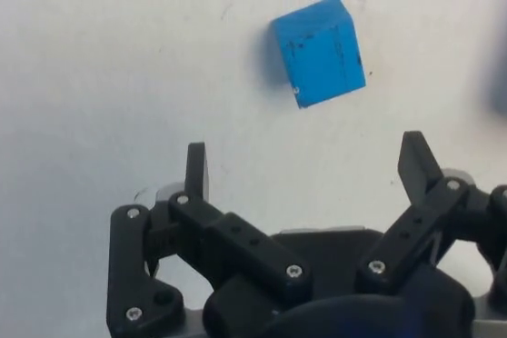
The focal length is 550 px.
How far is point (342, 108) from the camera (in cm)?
44.9
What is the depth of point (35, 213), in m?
0.495
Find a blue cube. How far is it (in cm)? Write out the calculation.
Location: (319, 51)
Edge pixels: (284, 64), (356, 38)
Apparent size = √((356 - 284)² + (64 - 38)²) = 77 px
Real size ≈ 4.9 cm
Depth = focal length · real size / apparent size = 550 · 4.9 / 77 = 35.0 cm
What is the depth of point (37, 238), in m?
0.512
